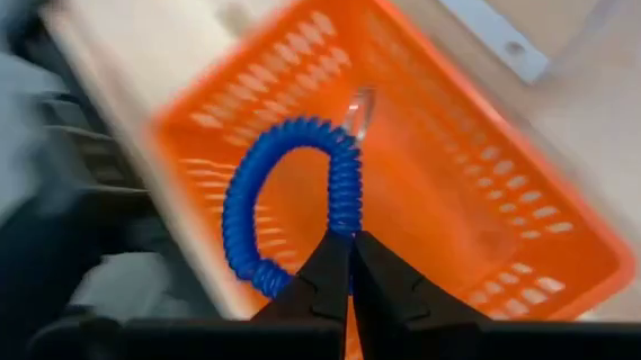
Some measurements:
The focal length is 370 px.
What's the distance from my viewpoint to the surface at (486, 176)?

156 mm

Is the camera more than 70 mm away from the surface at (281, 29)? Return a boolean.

true

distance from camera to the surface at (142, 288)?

210 mm

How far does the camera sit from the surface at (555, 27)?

180 mm

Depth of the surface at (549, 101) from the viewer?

176 mm

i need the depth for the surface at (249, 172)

115 mm

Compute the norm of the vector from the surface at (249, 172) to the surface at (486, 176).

101 mm

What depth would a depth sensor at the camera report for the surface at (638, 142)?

164 mm

